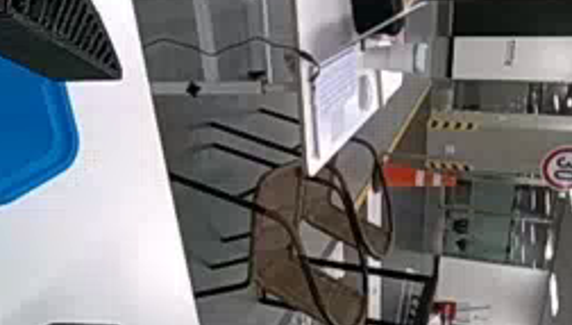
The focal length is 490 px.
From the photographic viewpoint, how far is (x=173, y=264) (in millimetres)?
639

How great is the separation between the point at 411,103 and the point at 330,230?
5.359 metres

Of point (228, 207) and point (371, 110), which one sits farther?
point (228, 207)

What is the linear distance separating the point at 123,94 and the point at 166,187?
0.439 feet

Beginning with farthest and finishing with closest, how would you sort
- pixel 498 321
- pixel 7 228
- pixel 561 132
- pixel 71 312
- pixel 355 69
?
pixel 498 321
pixel 561 132
pixel 355 69
pixel 71 312
pixel 7 228

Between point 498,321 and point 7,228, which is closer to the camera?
point 7,228

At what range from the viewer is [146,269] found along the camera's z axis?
1.923 ft

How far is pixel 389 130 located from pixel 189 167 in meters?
4.354

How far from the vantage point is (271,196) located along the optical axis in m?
1.740

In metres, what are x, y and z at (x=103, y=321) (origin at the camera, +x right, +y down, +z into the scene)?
(-0.198, 0.173, 0.522)

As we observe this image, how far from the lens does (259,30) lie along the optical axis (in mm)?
2482

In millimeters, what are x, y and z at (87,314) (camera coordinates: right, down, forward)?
(-207, 158, 501)

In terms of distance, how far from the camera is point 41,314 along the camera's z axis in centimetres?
44.7

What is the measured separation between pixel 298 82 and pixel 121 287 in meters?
0.735

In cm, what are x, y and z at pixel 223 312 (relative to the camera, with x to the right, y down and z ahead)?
(-30.5, 73.4, 235.7)

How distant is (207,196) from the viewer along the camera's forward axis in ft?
7.049

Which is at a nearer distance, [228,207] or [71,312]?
[71,312]

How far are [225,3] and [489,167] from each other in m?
6.843

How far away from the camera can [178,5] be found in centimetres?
191.7

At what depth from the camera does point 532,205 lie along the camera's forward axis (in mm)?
9919

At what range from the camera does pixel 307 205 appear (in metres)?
2.143

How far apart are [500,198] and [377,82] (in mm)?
9218

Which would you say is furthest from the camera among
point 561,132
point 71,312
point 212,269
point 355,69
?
point 561,132
